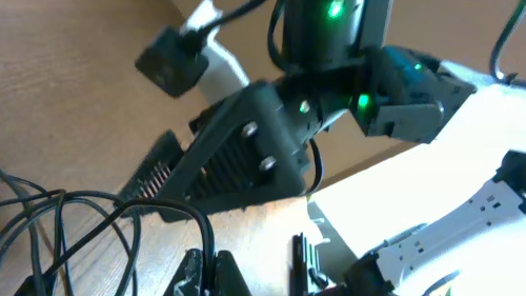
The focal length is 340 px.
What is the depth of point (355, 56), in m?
0.259
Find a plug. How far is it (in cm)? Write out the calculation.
Location: (172, 63)
Edges: (155, 41), (199, 78)
Apparent size = sqrt((199 - 155)**2 + (78 - 41)**2) = 57 px
True size ~ 3.8 cm
Depth = focal length * true size / apparent size = 340 * 3.8 / 57 = 22.7 cm
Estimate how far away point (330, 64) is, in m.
0.253
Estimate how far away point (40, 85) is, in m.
0.367
